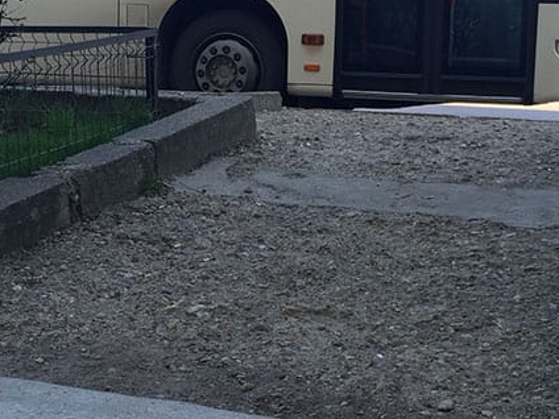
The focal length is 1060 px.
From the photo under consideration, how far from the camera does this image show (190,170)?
6.60 m

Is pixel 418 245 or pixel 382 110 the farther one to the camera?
pixel 382 110

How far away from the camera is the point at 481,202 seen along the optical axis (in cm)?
589

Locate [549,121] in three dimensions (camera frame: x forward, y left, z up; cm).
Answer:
(900, -231, 75)

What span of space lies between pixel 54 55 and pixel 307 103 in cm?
487

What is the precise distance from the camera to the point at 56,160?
5928 mm

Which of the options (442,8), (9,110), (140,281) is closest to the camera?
(140,281)

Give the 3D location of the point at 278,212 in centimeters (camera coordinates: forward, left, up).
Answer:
(575, 0, -2)

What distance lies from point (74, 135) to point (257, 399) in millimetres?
3113

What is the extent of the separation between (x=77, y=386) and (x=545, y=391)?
5.19ft

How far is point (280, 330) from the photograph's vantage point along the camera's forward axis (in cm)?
422

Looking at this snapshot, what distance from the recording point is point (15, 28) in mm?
5787

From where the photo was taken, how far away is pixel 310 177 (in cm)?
657

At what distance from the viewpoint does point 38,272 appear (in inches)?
192

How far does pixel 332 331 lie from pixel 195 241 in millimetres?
1329

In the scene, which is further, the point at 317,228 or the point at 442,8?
the point at 442,8

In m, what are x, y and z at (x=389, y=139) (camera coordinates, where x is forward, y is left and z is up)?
(7.75, -0.81, 0.52)

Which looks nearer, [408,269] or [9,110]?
[408,269]

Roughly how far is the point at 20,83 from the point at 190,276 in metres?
1.76

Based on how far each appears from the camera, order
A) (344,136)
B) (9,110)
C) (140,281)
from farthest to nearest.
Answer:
(344,136) > (9,110) > (140,281)

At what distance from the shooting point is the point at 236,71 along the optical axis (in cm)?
1028

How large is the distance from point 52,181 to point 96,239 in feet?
1.26

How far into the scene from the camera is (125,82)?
728 centimetres
